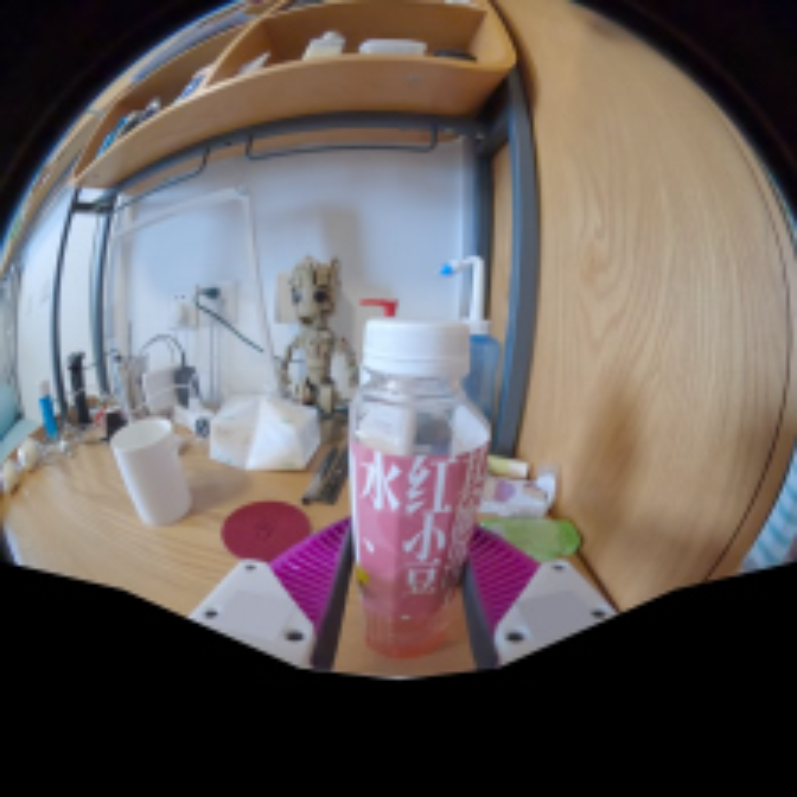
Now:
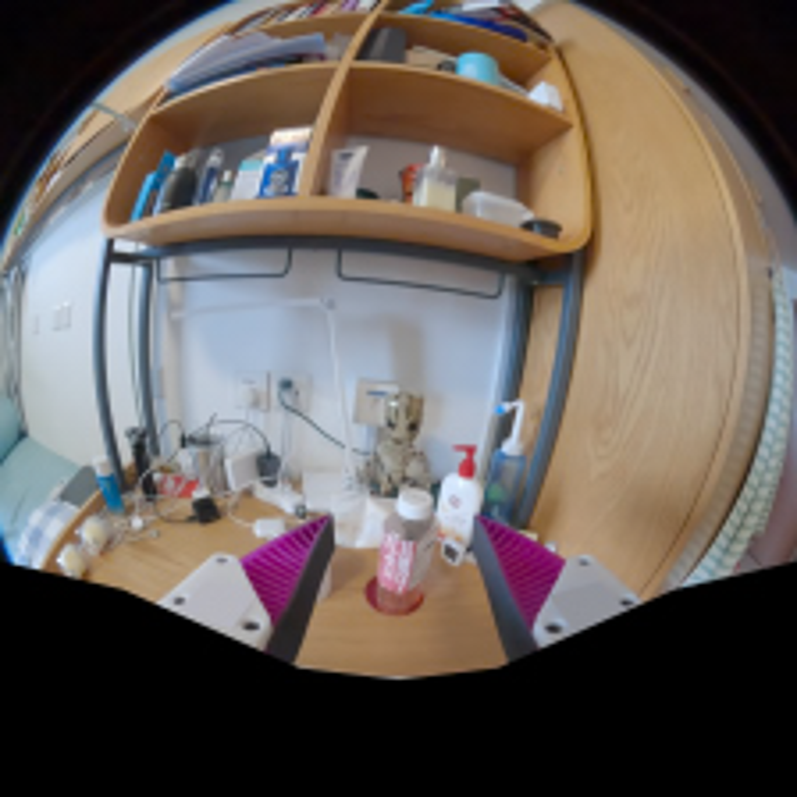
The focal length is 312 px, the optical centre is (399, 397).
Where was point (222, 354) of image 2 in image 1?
[159, 275]
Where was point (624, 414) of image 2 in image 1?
[617, 209]
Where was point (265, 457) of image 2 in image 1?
[181, 371]
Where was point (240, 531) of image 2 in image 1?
hidden
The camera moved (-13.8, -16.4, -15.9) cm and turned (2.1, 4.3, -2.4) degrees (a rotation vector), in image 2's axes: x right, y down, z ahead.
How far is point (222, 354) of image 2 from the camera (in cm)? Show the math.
In image 1: (159, 275)
Lens distortion: too large to triangulate
Estimated depth: about 58.8 cm
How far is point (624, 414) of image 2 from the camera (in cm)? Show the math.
In image 1: (617, 209)
Lens distortion: too large to triangulate
Estimated depth: about 34.6 cm
